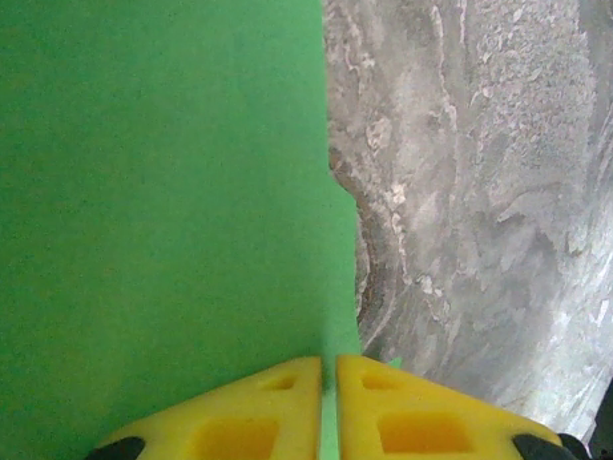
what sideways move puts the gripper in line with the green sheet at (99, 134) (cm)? left by 2.3
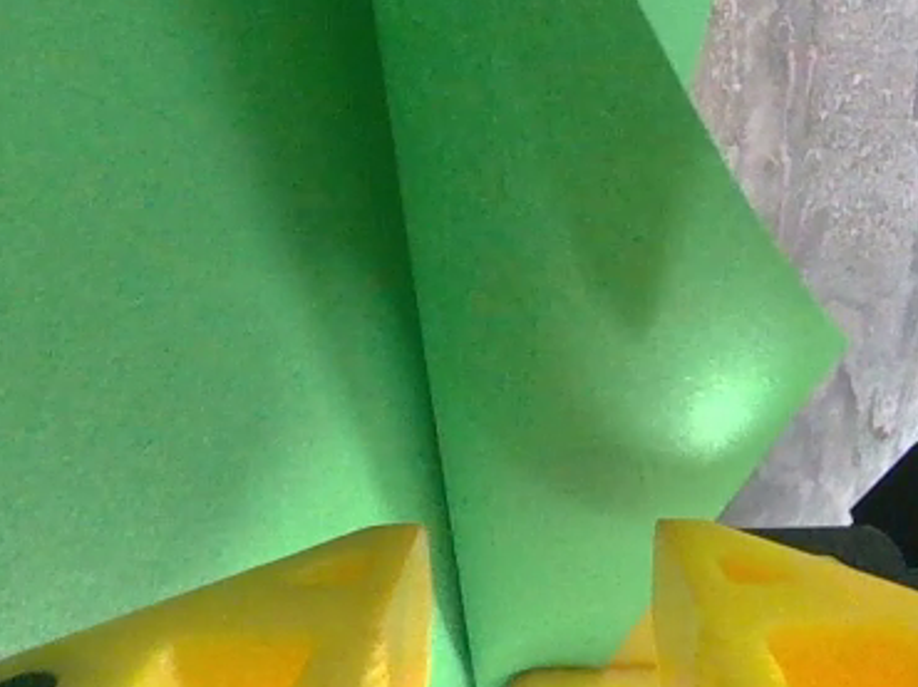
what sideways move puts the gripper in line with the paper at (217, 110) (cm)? left by 2.7
